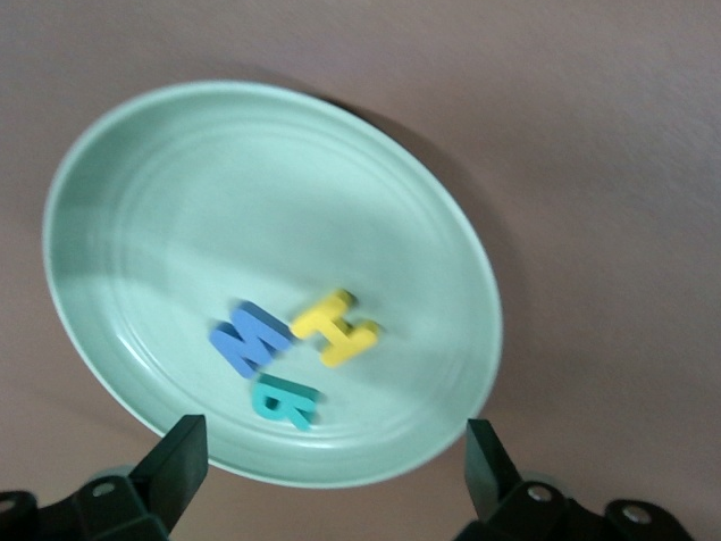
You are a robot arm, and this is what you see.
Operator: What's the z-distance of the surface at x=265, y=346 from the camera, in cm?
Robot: around 21.3 centimetres
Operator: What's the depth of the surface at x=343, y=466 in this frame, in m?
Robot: around 0.228 metres
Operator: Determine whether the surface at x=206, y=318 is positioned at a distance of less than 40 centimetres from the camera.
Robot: yes
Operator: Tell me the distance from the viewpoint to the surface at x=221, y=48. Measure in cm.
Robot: around 16.4 centimetres
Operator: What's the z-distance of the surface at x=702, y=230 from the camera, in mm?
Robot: around 163 millimetres
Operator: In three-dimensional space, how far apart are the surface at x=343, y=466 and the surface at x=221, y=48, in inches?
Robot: around 7.9 inches
